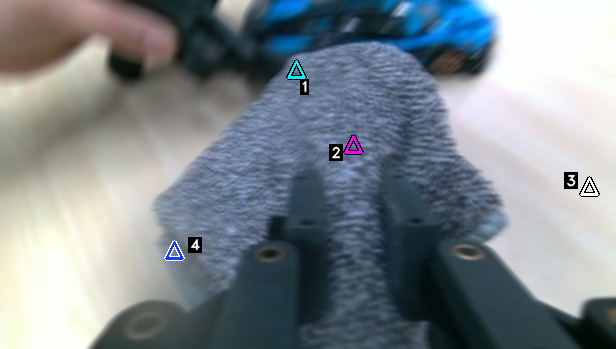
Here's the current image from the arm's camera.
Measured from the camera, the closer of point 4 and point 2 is point 2.
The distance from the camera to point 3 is 16 centimeters.
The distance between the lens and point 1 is 17 centimeters.
